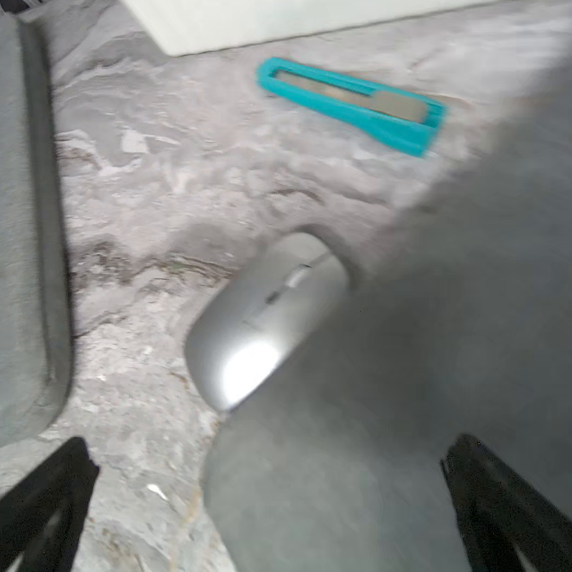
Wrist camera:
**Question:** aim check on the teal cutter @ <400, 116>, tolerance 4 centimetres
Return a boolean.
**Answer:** False

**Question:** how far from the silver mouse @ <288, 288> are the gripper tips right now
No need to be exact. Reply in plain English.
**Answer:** 11 centimetres.

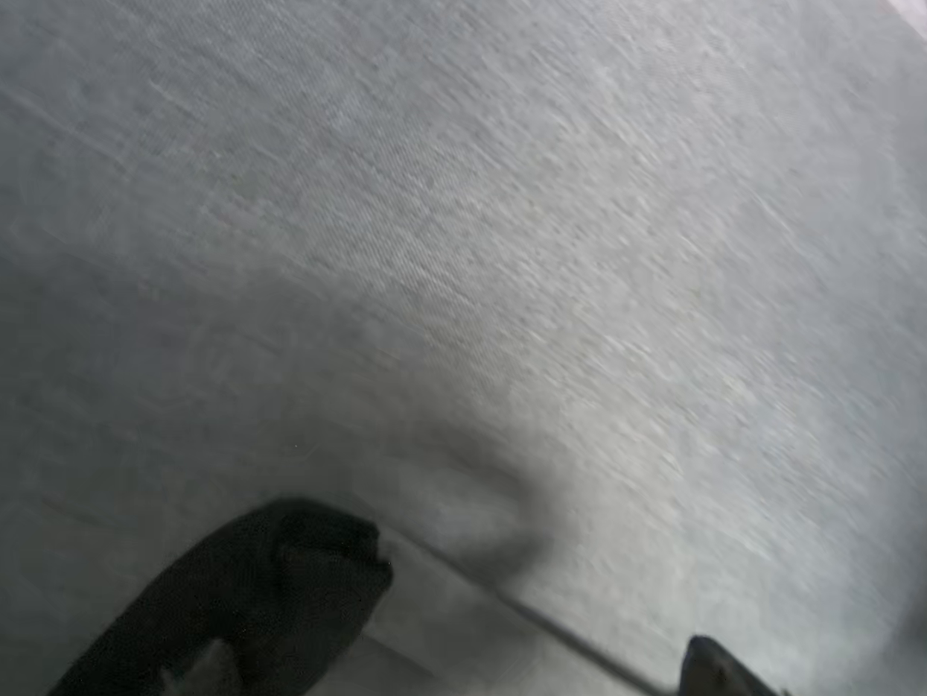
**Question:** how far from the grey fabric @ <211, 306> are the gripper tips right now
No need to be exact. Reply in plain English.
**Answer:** 9 centimetres.

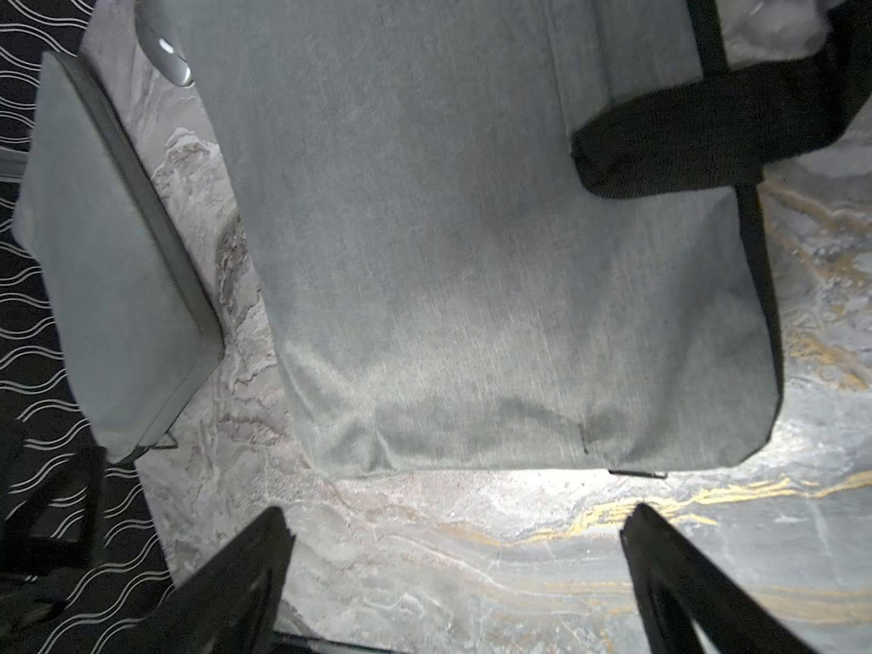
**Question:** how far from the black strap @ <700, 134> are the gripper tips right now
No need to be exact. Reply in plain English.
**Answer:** 15 centimetres.

